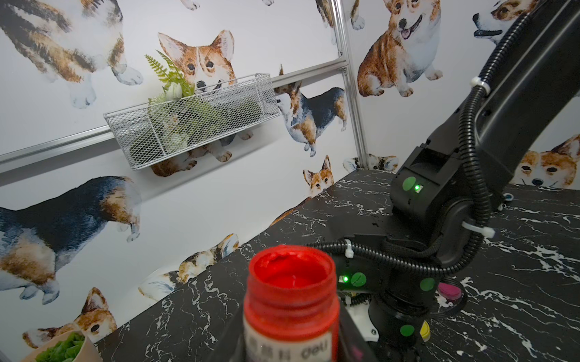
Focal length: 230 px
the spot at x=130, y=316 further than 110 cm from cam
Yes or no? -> No.
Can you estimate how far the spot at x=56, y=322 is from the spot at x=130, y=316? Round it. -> Around 14 cm.
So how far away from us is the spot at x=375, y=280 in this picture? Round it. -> Around 21 cm.
